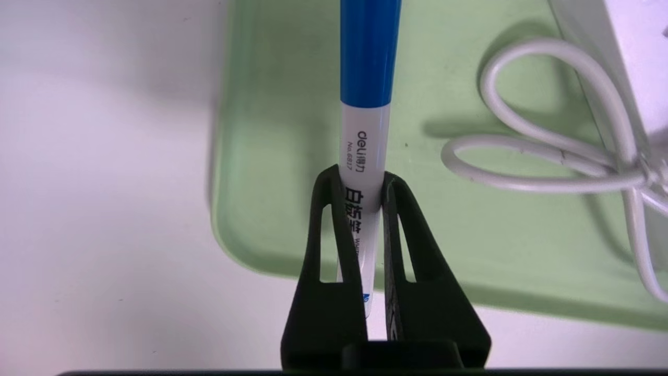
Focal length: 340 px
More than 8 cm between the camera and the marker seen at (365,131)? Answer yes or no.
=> Yes.
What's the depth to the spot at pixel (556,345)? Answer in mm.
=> Approx. 248 mm.
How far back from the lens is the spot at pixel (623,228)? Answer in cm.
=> Approx. 19.7 cm.
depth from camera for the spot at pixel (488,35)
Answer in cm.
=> Approx. 14.5 cm.
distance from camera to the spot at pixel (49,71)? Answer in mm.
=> Approx. 147 mm.
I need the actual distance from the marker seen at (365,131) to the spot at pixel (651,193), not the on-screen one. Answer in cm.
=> Approx. 13.2 cm.
